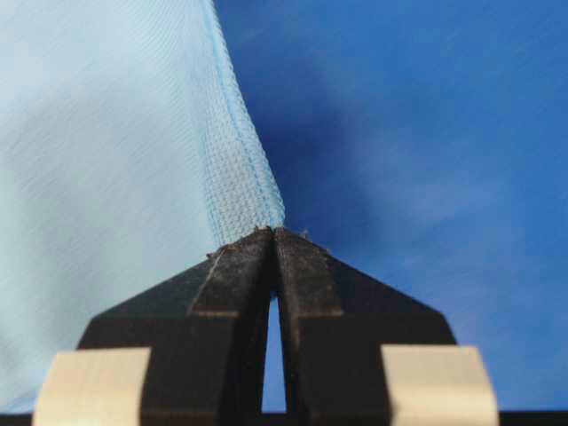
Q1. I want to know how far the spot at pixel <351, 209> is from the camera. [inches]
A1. The range from the camera to the spot at pixel <351, 209> is 8.4 in.

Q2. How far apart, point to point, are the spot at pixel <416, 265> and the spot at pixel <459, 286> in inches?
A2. The straight-line distance between the spot at pixel <416, 265> and the spot at pixel <459, 286> is 0.7 in.

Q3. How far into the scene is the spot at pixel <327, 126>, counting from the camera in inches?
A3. The estimated depth of the spot at pixel <327, 126> from the camera is 8.5 in.

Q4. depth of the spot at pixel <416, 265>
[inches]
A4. The distance from the camera to the spot at pixel <416, 265> is 8.3 in.

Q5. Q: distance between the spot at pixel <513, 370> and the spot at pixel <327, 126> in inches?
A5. The straight-line distance between the spot at pixel <513, 370> and the spot at pixel <327, 126> is 4.4 in.

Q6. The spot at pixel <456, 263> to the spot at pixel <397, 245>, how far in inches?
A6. The real-world distance between the spot at pixel <456, 263> and the spot at pixel <397, 245> is approximately 0.9 in.

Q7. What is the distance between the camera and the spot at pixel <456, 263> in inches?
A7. The camera sees the spot at pixel <456, 263> at a depth of 8.3 in.

